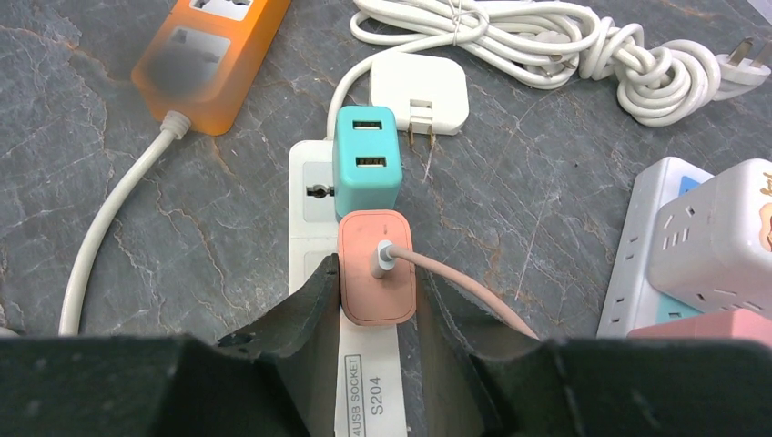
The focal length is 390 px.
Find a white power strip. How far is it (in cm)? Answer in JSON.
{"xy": [312, 185], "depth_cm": 20.1}
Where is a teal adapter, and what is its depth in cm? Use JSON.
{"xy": [367, 167], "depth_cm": 15.4}
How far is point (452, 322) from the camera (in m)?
0.086
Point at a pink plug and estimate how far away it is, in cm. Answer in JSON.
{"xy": [364, 305], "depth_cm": 13.7}
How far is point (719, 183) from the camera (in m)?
0.188
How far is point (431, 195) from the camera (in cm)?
24.5
